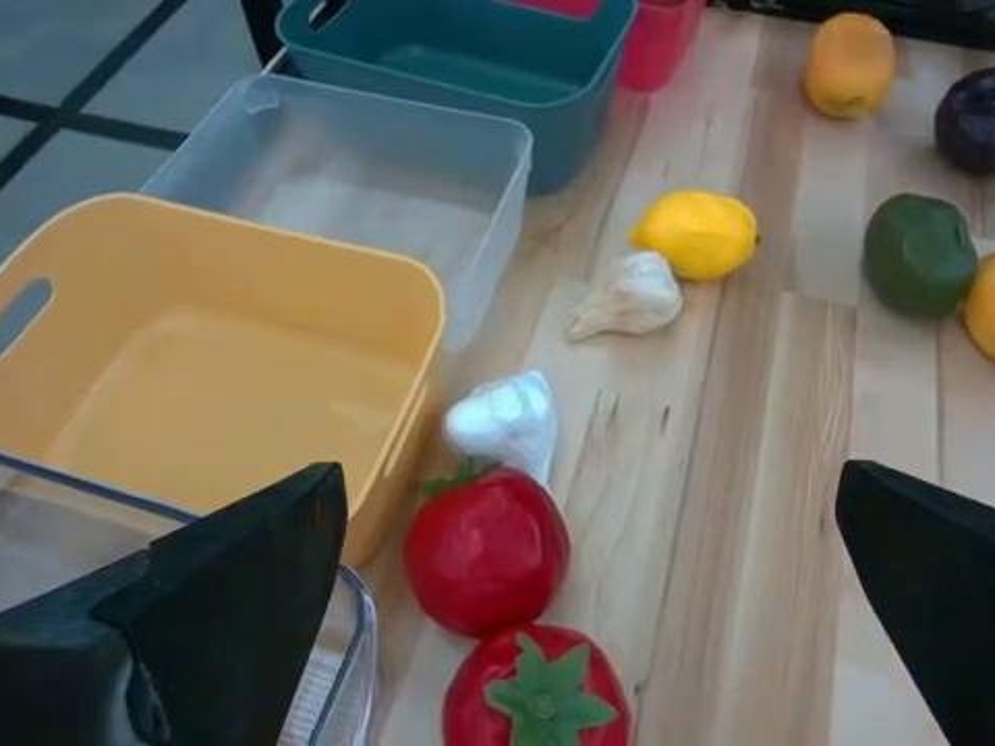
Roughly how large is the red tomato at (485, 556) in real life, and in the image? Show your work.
Actual size ≈ 6.6 cm
Edge pixels: (428, 614), (548, 494)
Apparent size = √((548 - 428)² + (614 - 494)²) = 170 px
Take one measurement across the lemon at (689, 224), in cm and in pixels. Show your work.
Actual size ≈ 6.0 cm
Edge pixels: (657, 201), (743, 263)
Apparent size = √((743 - 657)² + (263 - 201)²) = 106 px
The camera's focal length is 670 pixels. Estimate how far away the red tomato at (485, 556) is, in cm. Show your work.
Depth = focal length · actual size / apparent size = 670 · 6.6 / 170 = 26.0 cm
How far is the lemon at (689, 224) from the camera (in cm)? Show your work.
Depth = focal length · actual size / apparent size = 670 · 6.0 / 106 = 37.9 cm
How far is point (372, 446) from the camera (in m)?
0.341
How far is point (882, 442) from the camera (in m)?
0.344
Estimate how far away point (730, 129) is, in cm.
47.6
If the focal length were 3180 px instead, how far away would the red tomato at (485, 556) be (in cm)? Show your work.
Depth = focal length · actual size / apparent size = 3180 · 6.6 / 170 = 123.5 cm
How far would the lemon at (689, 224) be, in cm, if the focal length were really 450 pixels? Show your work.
Depth = focal length · actual size / apparent size = 450 · 6.0 / 106 = 25.5 cm
